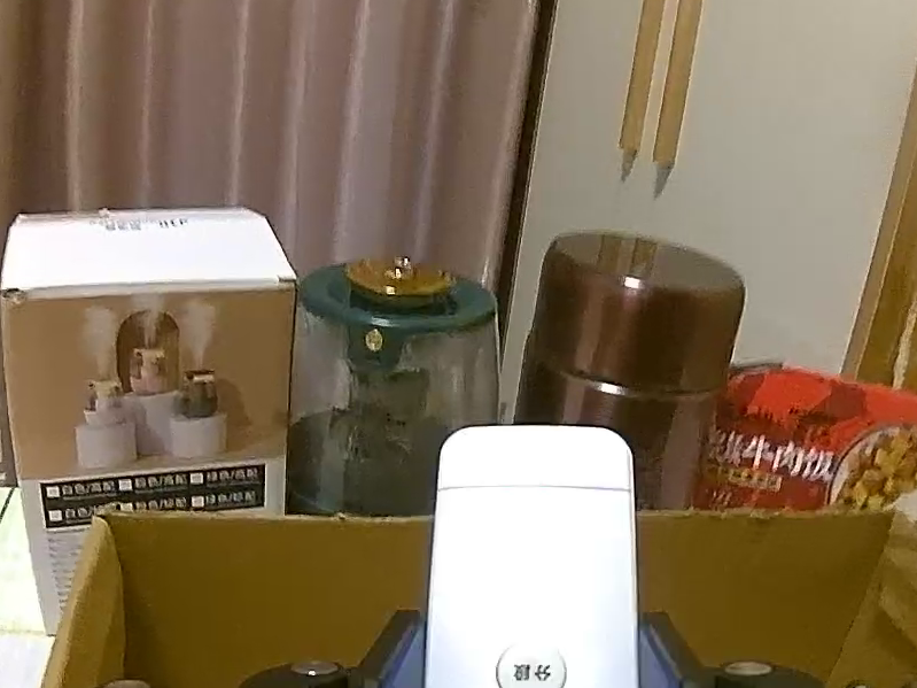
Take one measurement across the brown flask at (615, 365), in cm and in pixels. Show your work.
Actual span ≈ 10.9 cm
Edge pixels: (524, 346), (722, 389)
Apparent span = √((722 - 524)² + (389 - 346)²) = 203 px
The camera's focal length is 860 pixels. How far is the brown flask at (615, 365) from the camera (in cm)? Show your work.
Depth = focal length × actual span / apparent span = 860 × 10.9 / 203 = 46.2 cm
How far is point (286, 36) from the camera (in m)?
1.127
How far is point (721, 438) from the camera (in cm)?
52.5
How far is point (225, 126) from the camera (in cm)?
114.3
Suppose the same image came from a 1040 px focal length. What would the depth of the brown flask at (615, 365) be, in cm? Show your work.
Depth = focal length × actual span / apparent span = 1040 × 10.9 / 203 = 55.8 cm
